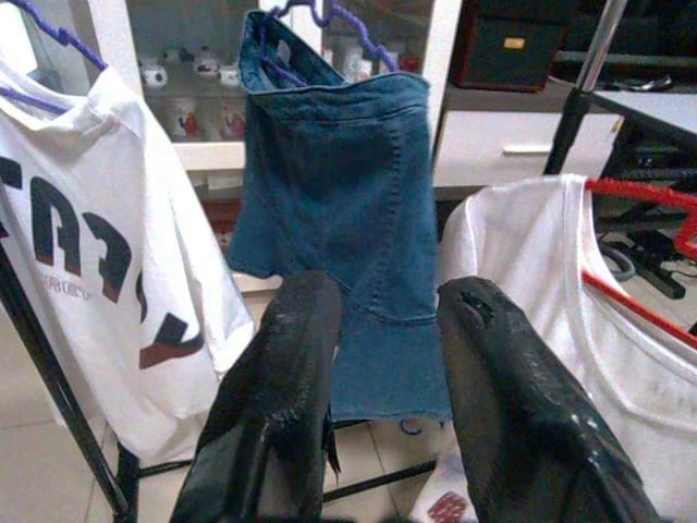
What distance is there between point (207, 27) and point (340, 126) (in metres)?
0.665

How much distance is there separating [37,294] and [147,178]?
0.879 feet

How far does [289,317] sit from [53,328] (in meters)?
0.576

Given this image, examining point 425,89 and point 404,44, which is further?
point 404,44

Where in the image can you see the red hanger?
(643, 312)

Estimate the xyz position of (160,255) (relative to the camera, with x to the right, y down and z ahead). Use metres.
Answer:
(-0.155, -0.008, 0.371)

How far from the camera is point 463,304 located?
8.4 centimetres

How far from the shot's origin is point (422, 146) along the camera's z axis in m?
0.366

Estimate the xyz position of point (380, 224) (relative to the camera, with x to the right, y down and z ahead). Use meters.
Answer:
(0.031, -0.037, 0.412)

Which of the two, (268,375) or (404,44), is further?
(404,44)

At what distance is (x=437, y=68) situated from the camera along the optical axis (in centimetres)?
100.0

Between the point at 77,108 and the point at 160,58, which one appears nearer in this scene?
the point at 77,108

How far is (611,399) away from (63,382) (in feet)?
2.030

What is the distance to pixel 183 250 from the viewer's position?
0.381 m

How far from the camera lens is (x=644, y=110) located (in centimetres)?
69.6

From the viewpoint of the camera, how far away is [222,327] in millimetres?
437

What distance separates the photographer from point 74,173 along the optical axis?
0.383 metres

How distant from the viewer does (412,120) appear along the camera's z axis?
358mm
